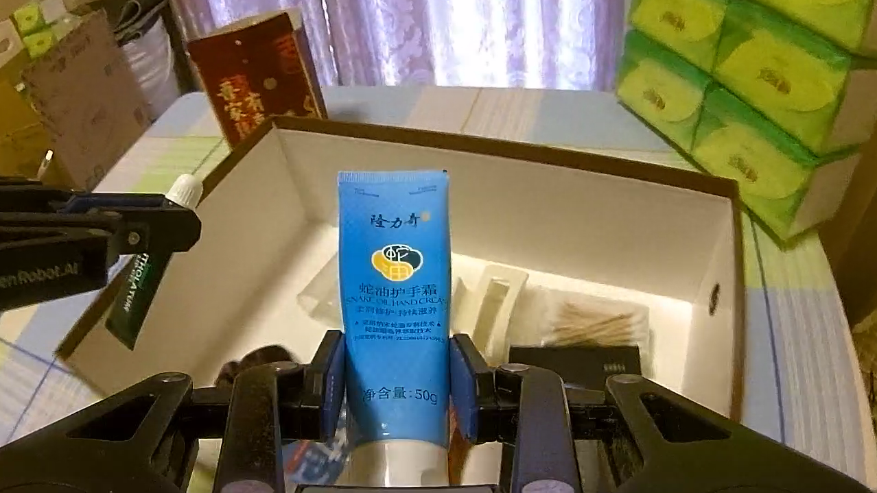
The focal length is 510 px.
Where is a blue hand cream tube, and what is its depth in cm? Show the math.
Position in the image: (396, 238)
Edges: (344, 329), (448, 328)
Apparent span = sqrt((448 - 344)^2 + (329 - 328)^2) = 104 px
Physical span ≈ 2.8 cm
Distance = focal length * physical span / apparent span = 510 * 2.8 / 104 = 13.7 cm
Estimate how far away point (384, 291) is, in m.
0.139
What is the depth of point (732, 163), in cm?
37.6
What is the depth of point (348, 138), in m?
0.370
